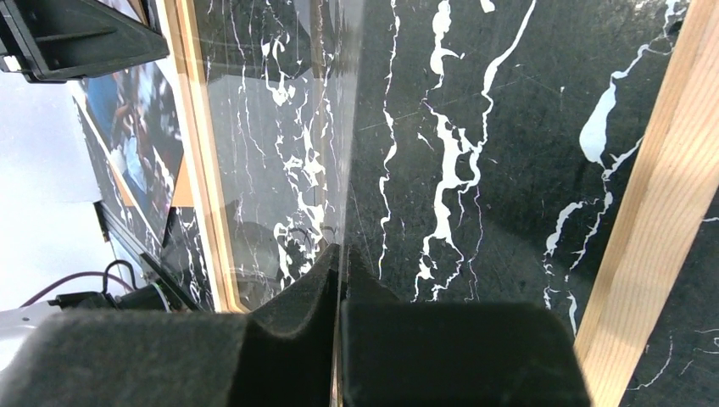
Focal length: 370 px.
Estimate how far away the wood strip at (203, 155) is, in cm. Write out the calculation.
Physical size ≈ 2.6 cm
Opposite edges: (185, 159), (216, 153)
Size in the image = √((216 − 185)² + (159 − 153)²) = 32 px
Distance from the camera = focal length × physical size / size in the image = 370 × 2.6 / 32 = 30.1 cm
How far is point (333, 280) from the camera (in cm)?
10.0
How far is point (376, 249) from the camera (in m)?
0.225
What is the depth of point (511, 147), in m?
0.151
